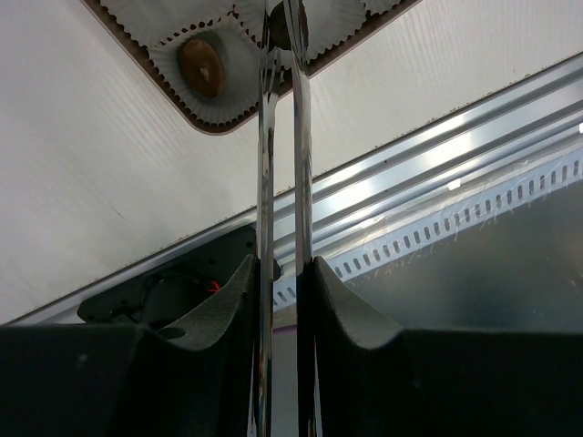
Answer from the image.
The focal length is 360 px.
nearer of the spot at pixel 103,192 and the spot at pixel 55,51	The spot at pixel 55,51.
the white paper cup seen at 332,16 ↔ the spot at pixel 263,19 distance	44 mm.
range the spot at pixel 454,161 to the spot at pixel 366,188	83 mm.
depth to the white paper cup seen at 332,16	225 mm.
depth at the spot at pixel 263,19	220 mm.
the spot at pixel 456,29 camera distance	260 mm.
